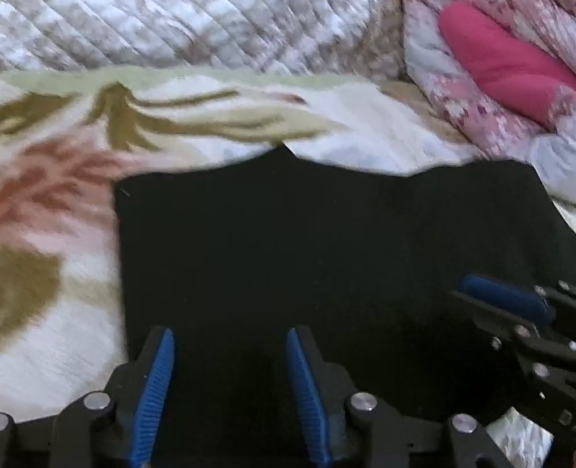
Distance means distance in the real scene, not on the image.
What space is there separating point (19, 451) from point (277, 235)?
16.4 cm

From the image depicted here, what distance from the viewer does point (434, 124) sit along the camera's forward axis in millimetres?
471

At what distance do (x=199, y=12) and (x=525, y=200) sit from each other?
45.7 centimetres

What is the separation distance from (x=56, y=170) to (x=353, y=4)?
1.727 feet

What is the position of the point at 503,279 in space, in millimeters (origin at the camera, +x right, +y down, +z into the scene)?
(158, 30, 215)

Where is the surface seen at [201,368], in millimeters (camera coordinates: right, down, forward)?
(-33, 54, 129)

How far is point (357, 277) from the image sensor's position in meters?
0.191

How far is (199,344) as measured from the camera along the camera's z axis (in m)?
0.137

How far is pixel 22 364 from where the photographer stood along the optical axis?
4.31 inches

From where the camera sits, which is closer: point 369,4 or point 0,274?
point 0,274

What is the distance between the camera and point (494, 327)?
0.442 ft

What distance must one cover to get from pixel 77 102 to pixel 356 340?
342 millimetres

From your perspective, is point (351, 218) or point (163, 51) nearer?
point (351, 218)

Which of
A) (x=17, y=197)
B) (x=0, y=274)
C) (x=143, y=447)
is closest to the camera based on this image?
(x=143, y=447)

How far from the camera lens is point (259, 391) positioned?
0.420 feet

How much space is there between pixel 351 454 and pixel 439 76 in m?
0.622

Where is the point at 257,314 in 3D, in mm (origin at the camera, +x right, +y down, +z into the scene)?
(-14, 37, 156)

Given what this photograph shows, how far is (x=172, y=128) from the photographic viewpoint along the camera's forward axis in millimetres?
306

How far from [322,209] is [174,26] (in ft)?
1.193

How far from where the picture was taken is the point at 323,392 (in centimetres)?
8.5

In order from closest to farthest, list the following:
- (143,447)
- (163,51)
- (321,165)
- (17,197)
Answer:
1. (143,447)
2. (17,197)
3. (321,165)
4. (163,51)

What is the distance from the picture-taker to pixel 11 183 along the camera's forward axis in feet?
0.628

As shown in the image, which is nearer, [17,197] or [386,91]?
[17,197]
